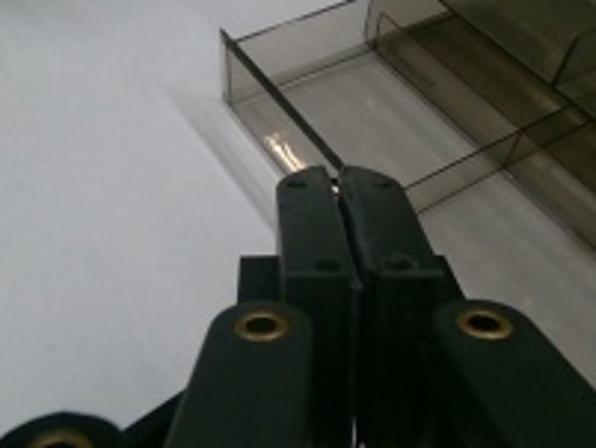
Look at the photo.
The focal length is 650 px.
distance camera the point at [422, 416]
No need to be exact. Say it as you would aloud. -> Eight centimetres.
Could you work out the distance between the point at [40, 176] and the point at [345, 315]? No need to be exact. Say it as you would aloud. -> Sixteen centimetres.
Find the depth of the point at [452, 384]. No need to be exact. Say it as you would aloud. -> Seven centimetres.
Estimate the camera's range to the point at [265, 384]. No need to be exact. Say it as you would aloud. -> Six centimetres.
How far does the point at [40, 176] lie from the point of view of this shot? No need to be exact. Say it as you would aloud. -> Twenty centimetres.
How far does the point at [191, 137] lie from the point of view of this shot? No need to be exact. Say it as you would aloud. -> Twenty-two centimetres.
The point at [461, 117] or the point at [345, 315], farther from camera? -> The point at [461, 117].
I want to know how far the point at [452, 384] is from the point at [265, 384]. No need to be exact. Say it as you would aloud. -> Two centimetres.
